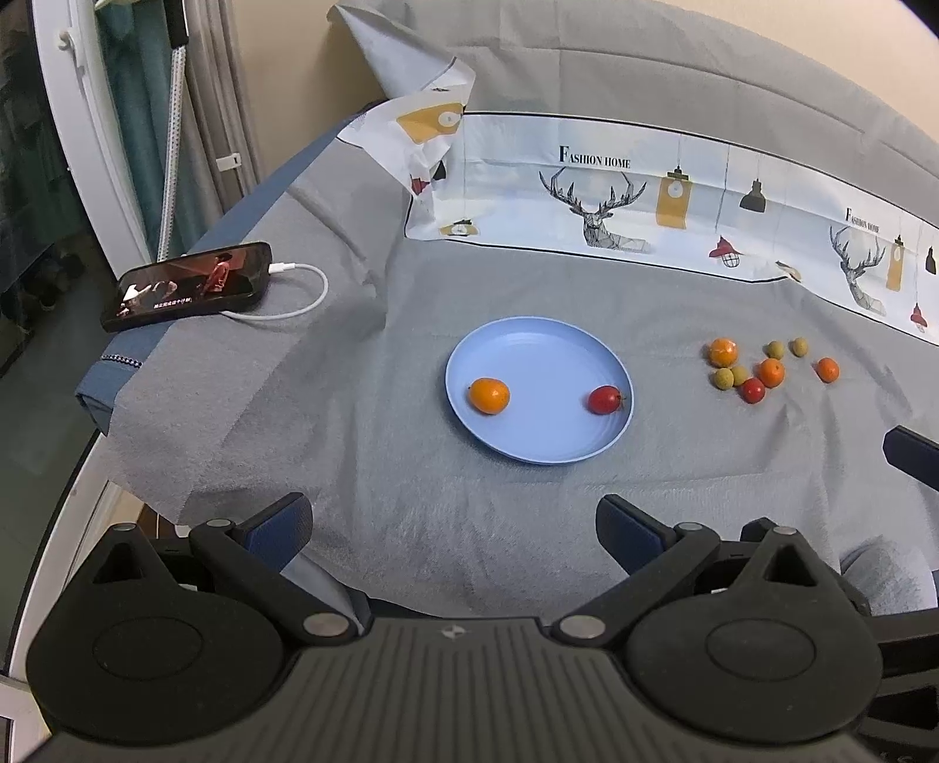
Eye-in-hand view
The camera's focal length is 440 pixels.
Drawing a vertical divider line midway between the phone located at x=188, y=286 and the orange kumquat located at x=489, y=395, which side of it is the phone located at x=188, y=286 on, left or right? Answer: Left
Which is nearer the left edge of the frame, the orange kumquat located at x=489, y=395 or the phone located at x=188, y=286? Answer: The phone
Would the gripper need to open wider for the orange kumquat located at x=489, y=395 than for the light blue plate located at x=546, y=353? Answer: No
